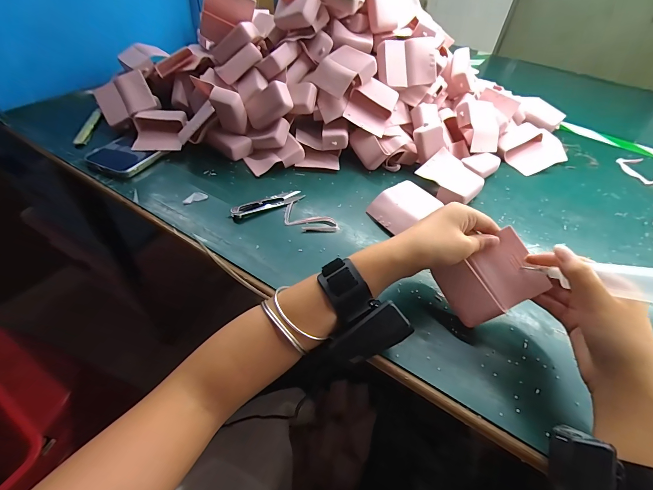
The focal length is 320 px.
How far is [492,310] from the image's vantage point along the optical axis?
29.9 centimetres

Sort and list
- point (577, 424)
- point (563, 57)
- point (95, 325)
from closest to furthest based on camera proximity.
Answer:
point (577, 424) < point (95, 325) < point (563, 57)

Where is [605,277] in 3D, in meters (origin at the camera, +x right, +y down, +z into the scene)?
(0.229, 0.027, 0.259)

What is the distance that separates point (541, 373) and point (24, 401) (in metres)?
0.678

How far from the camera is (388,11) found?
48.8cm

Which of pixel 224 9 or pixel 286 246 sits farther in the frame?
pixel 224 9

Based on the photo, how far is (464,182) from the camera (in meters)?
0.460

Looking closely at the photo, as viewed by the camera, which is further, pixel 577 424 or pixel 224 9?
pixel 224 9

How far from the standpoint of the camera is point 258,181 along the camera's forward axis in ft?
1.529

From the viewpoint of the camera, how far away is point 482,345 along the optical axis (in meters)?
0.312

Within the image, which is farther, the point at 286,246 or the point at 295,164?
the point at 295,164

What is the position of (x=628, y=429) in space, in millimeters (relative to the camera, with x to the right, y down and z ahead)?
(208, 128, 219)

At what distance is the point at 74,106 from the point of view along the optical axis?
0.574 meters

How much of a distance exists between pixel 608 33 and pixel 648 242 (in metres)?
1.462

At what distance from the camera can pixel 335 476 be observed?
596mm

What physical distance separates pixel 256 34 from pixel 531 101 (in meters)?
0.556

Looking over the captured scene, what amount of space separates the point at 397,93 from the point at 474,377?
16.35 inches

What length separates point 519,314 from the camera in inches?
13.29

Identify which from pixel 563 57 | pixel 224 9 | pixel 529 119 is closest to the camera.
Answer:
pixel 224 9

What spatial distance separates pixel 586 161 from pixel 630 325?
47.4 cm

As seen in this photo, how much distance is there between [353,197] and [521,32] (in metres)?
1.627

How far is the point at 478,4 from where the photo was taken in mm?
1387

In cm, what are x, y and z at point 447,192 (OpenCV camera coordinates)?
(17.1, -7.4, 44.7)
